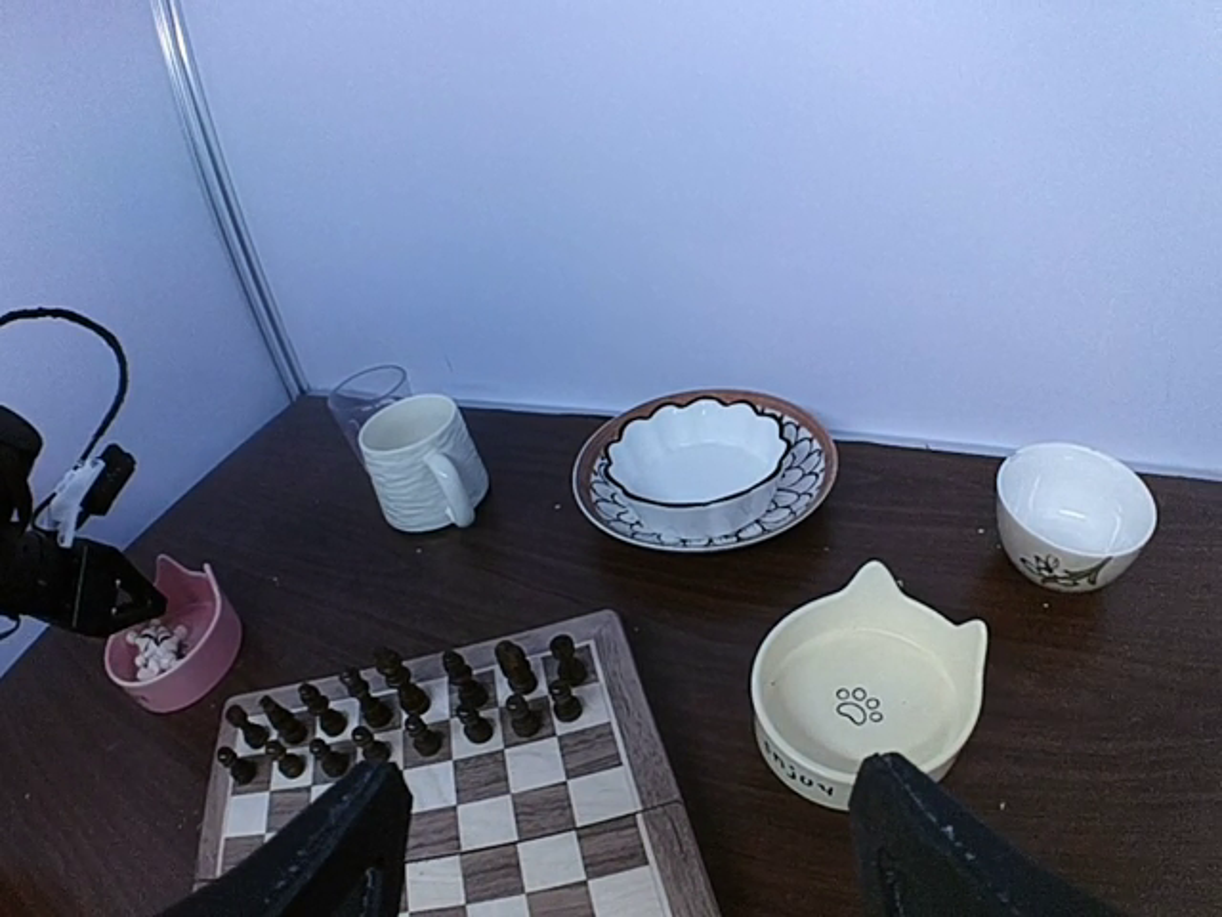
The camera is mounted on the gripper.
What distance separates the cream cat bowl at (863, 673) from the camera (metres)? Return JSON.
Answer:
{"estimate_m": 0.348}
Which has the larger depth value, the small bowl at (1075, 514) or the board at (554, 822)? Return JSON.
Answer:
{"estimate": "small bowl"}
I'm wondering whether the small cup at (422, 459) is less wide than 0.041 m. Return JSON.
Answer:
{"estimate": false}
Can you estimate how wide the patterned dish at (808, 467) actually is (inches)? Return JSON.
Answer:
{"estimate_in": 8.0}
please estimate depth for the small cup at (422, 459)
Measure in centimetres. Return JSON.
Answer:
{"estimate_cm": 50.2}
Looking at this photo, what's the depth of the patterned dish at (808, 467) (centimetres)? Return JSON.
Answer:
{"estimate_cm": 47.3}
